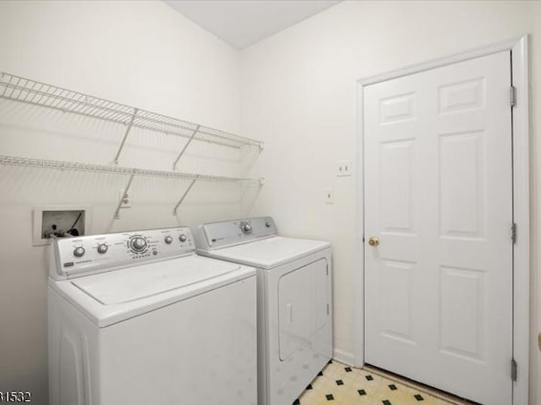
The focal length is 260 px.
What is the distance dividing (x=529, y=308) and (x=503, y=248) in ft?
1.07

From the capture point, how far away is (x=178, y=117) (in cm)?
212

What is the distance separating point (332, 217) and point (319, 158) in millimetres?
494

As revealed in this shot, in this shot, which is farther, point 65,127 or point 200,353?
point 65,127

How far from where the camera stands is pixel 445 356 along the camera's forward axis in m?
1.58

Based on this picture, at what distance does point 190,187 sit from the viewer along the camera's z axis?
7.07 feet

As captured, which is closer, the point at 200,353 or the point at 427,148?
the point at 200,353

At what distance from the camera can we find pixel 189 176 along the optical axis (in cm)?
212

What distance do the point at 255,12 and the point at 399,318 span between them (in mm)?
2587

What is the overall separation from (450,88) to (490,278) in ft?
3.81

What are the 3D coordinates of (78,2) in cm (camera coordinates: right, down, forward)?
(-114, -119, 161)

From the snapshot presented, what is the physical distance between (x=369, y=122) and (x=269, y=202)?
1.12 m

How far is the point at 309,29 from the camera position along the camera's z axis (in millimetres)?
2177

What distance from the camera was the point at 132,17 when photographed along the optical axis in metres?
1.86

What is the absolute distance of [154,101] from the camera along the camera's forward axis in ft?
6.47

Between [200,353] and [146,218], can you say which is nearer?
[200,353]

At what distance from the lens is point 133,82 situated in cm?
186

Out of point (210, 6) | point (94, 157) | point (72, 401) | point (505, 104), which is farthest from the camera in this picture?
point (210, 6)

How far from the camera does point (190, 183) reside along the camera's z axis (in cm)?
223

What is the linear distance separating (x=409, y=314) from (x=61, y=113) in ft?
8.17

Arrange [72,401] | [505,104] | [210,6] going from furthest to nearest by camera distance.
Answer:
[210,6], [505,104], [72,401]

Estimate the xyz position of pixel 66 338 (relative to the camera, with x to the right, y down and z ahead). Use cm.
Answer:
(-82, 55, 110)

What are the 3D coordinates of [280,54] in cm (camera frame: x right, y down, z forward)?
(10, -135, 237)
